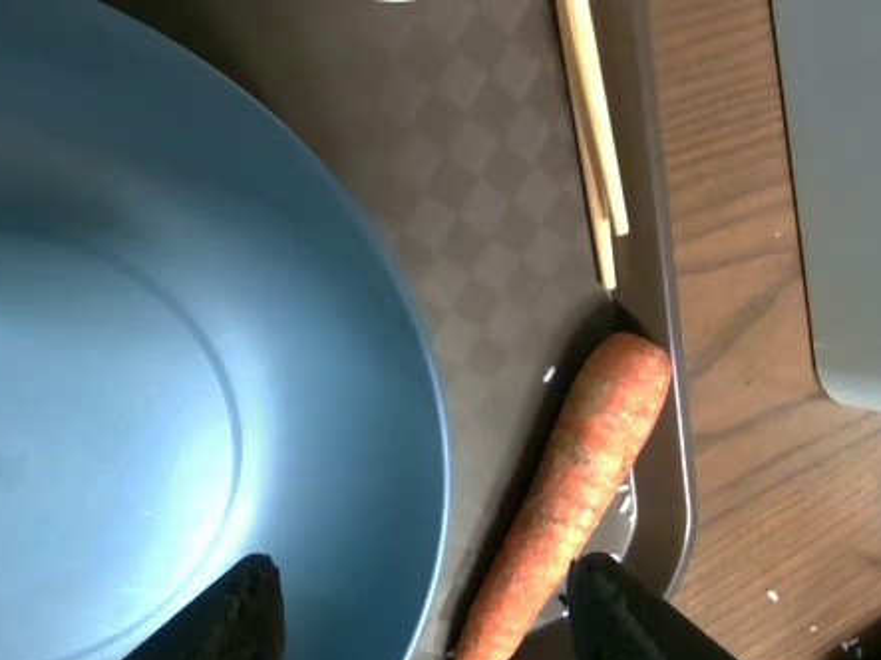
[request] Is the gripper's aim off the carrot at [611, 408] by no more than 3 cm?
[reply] No
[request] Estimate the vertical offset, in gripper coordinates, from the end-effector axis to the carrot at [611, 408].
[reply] Down by 2.4 cm
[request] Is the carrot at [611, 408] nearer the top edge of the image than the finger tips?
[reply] Yes
